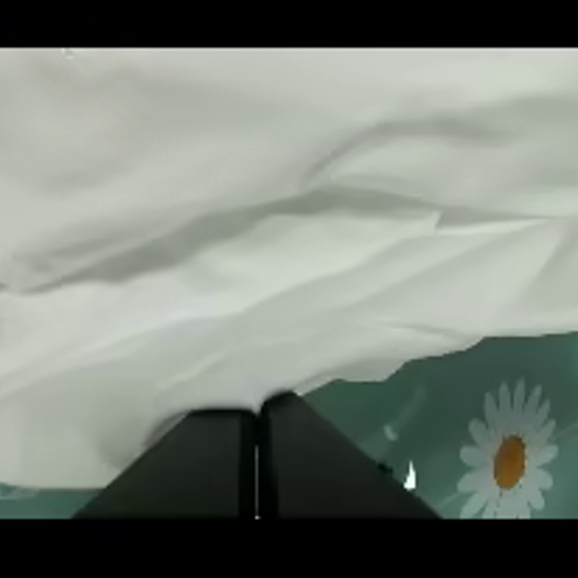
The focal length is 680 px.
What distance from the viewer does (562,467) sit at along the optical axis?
0.529 m

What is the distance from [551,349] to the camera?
50.9 cm

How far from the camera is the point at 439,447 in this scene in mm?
440

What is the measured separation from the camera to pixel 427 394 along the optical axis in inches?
16.91

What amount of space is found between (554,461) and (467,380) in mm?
131

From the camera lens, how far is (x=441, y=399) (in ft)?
1.437

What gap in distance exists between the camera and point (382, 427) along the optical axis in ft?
1.339

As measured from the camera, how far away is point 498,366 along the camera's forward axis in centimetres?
47.1

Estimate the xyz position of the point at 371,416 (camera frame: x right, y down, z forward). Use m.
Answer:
(0.049, 0.076, 0.401)

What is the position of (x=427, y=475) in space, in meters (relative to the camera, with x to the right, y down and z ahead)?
(0.089, 0.120, 0.435)

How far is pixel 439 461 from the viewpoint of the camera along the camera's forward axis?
0.441m

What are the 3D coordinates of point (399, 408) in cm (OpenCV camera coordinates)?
(6.8, 7.3, 41.5)

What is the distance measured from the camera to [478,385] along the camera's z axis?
460mm
